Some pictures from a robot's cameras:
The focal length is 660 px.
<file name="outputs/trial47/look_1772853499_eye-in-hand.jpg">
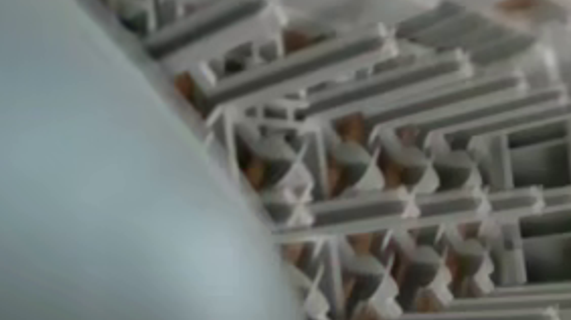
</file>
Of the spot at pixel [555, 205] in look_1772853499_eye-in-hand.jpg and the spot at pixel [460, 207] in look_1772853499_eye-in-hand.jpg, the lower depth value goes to the spot at pixel [460, 207] in look_1772853499_eye-in-hand.jpg.
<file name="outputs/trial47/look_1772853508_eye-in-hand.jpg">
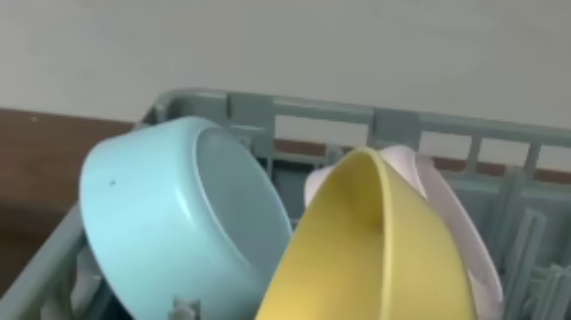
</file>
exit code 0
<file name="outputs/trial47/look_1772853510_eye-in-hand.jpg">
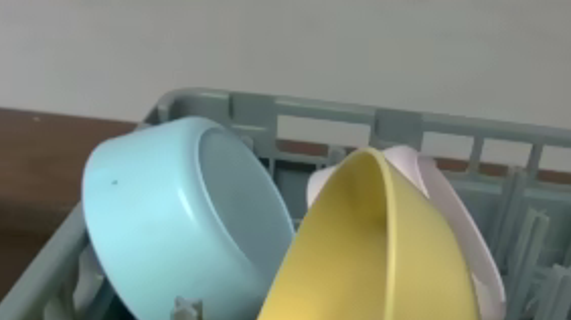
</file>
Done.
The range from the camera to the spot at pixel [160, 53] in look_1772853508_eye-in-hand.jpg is sixty centimetres.
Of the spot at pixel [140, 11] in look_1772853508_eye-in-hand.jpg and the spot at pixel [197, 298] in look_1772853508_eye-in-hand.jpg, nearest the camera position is the spot at pixel [197, 298] in look_1772853508_eye-in-hand.jpg.
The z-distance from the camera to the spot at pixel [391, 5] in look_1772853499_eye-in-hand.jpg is thirty-one centimetres.
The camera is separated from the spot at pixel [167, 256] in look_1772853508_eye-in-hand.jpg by twenty-seven centimetres.
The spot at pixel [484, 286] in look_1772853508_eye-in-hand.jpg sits twenty-nine centimetres from the camera.
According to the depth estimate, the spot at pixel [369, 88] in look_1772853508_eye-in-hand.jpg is sixty centimetres from the camera.
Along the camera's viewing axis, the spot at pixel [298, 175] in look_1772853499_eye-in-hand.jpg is twenty-eight centimetres out.
